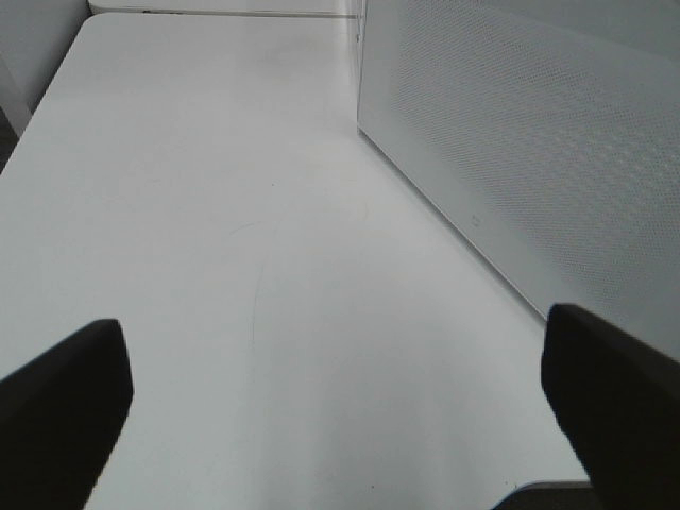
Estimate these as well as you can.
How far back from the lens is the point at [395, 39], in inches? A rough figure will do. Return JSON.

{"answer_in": 17}

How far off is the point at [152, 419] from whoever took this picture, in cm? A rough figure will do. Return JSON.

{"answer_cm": 34}

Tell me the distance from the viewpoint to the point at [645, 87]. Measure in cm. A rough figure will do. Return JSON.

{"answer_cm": 26}

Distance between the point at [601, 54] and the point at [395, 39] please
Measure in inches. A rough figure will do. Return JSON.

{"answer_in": 7}

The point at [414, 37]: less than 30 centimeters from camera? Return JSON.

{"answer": false}

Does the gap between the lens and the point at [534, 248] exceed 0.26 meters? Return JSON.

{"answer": true}

